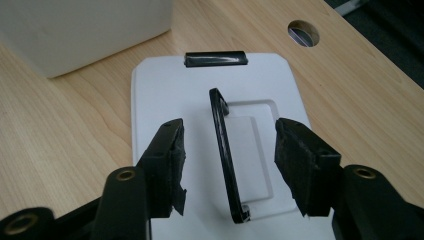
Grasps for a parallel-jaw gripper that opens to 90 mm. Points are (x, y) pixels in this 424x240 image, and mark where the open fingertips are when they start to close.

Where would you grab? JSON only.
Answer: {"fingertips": [[201, 163], [236, 153]]}

